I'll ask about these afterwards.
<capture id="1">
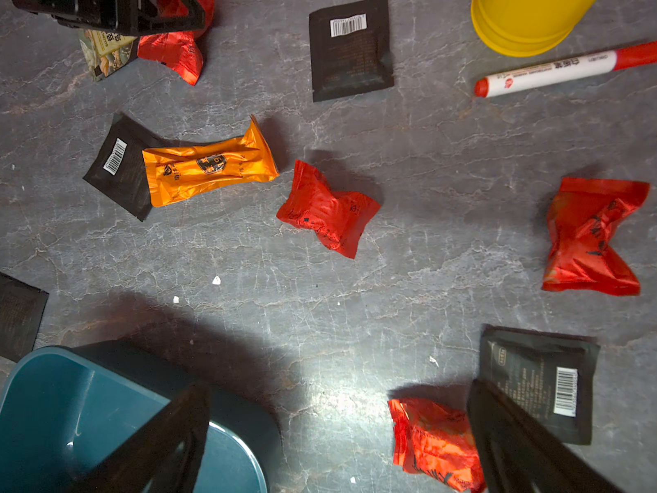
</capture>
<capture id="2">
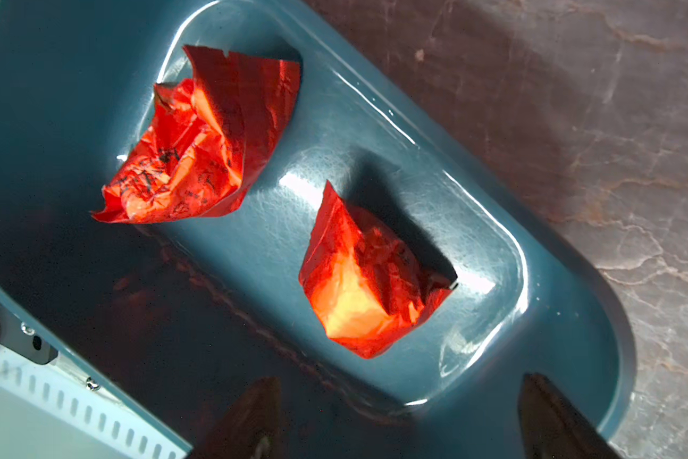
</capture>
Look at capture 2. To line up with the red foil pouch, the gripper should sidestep left.
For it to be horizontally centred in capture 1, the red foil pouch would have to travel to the left.
